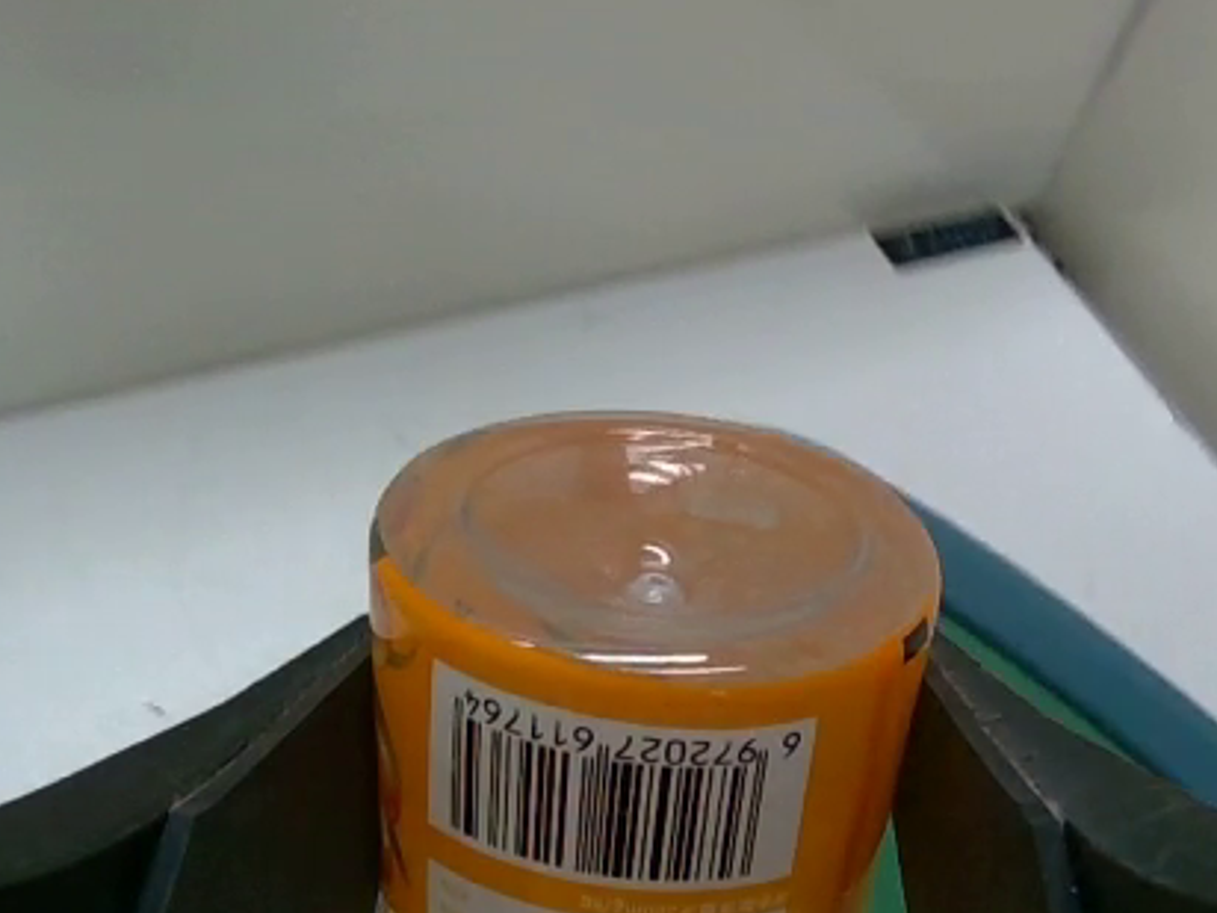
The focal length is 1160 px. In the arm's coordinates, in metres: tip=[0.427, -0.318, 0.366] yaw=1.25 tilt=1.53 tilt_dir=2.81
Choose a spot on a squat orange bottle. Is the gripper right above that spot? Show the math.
Squat orange bottle: pixel (654, 624)
Where the gripper would land: (644, 646)
Gap right in the image ≈ -0.006 m
Gap up in the image ≈ -0.019 m
Image right, in the arm's axes = (cos(yaw), sin(yaw)) = (cos(1.25), sin(1.25)) = (0.315, 0.949)
Image up, in the arm's axes = (-sin(yaw), cos(yaw)) = (-0.949, 0.315)
Move = gap right × image right + gap up × image up = -0.006 × (0.315, 0.949) + (-0.019) × (-0.949, 0.315) = (0.016, -0.012) m
New position = tip + move = (0.427, -0.318) + (0.016, -0.012) = (0.443, -0.330) m
Length of the move = √(0.016² + (-0.012)²) = 0.02000 m
Lined up (within 0.02 m)? 0.02000 ≥ 0.02, so no
